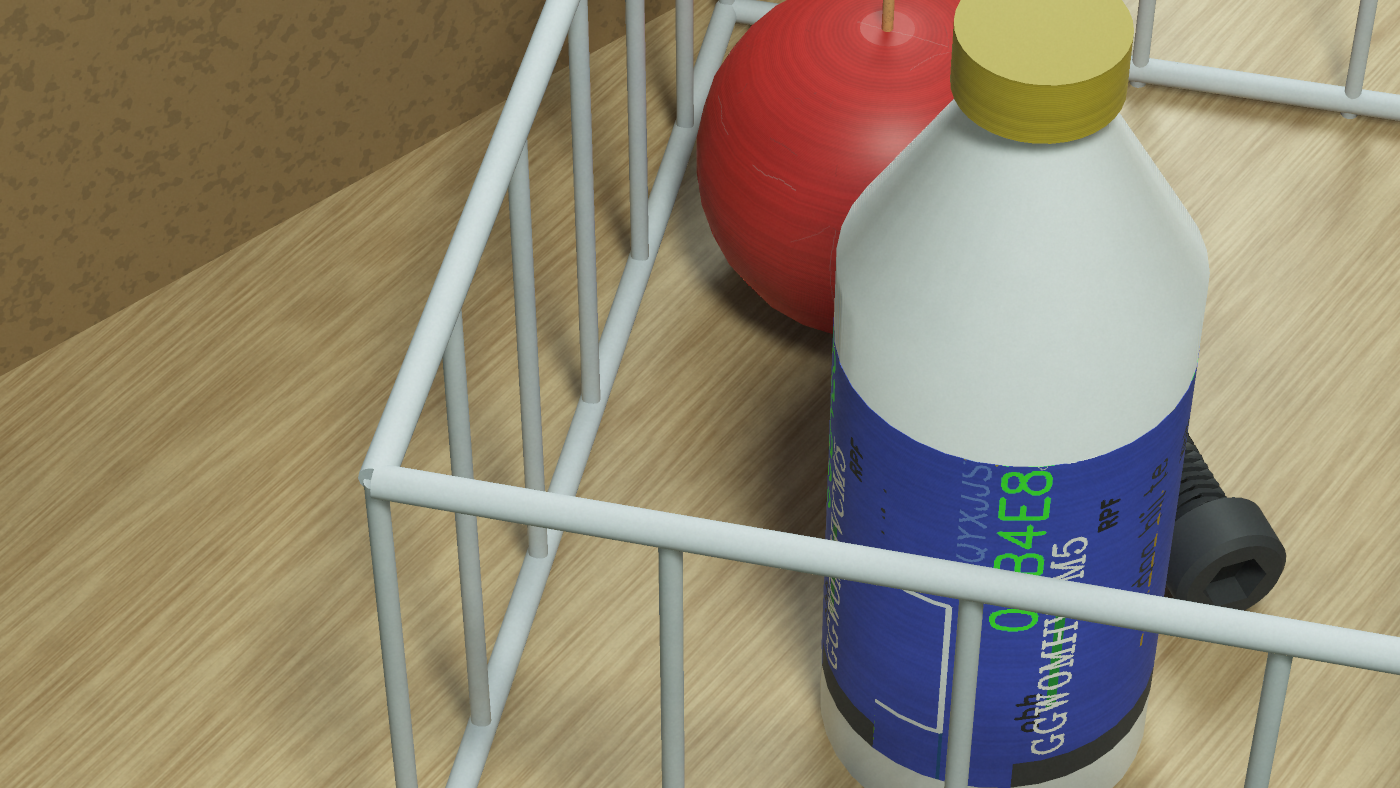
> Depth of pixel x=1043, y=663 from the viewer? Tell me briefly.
It's 66.2 cm away.
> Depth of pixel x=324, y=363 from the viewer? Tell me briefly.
It's 78.8 cm away.
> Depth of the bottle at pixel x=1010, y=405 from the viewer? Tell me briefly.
It's 61.0 cm away.
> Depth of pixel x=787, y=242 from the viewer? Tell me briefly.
It's 75.0 cm away.
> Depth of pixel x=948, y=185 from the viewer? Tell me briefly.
It's 60.4 cm away.
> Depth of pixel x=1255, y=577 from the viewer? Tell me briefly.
It's 73.2 cm away.
